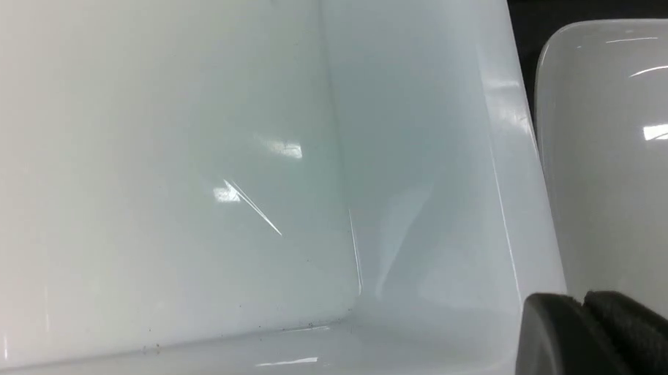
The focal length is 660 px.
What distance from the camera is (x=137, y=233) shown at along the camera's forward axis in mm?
342

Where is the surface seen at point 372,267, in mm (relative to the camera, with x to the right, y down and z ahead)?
(20, 43, 350)

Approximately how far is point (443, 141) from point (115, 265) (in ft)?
0.592

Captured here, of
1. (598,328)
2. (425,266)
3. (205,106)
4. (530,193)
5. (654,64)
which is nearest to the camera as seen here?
(598,328)

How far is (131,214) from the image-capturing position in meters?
0.343

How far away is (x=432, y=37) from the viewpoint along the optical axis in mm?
264

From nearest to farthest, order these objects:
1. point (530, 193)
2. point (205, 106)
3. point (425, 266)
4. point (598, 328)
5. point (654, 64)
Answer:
point (598, 328), point (530, 193), point (425, 266), point (205, 106), point (654, 64)

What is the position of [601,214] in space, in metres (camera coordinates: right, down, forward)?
(0.160, 0.016, 0.402)

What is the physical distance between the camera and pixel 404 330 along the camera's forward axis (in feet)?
1.021

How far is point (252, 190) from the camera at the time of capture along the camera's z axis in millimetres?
360

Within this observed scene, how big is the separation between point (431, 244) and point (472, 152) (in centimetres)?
5.3

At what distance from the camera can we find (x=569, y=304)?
4.34 inches

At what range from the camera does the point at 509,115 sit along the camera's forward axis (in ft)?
0.784

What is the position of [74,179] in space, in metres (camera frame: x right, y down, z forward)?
(-0.134, -0.004, 0.341)

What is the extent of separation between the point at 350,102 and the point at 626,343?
0.273m

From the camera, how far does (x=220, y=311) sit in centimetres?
34.2

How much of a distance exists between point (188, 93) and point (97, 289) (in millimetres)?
115

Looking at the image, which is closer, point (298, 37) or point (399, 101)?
point (399, 101)

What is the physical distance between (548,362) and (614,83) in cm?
36.6

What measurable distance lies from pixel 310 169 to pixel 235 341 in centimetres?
10.2

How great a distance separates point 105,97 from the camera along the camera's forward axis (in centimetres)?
35.3

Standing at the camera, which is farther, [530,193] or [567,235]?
[567,235]
